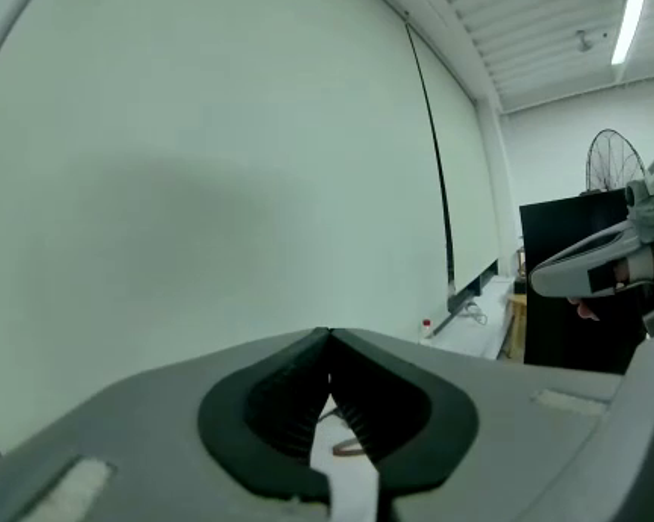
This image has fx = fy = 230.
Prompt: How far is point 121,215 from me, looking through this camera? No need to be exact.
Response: about 12 inches

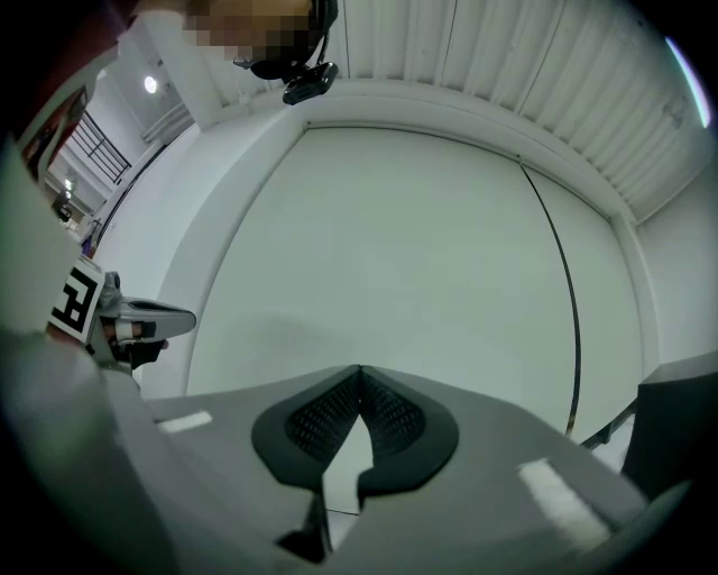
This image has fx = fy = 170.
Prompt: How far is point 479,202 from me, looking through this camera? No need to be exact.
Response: about 28 inches

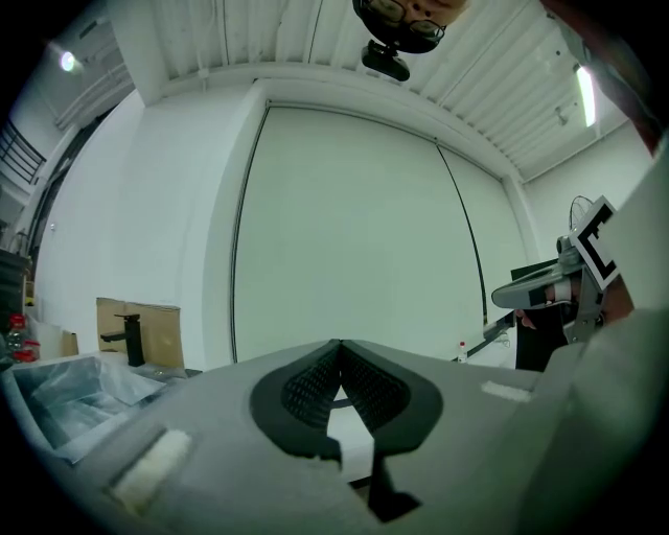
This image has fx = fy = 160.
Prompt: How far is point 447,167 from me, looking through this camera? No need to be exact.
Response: about 50 inches

